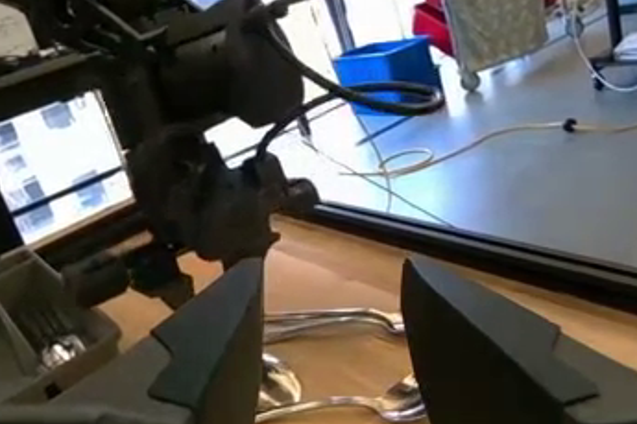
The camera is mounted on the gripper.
Query: For the tool to point directly at the spoon at (399, 406), does it move up or down in the camera picture? Format: JSON
Result: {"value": "down"}
Query: Is the gripper going to be short of the spoon at (399, 406) even after moving 30 cm in the direction it points? Format: JSON
Result: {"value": false}
Query: how much do we shift the wrist sideways to center the fingers on the spoon at (399, 406)
In cm, please. Format: JSON Count right as positive.
Result: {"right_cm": 5.6}
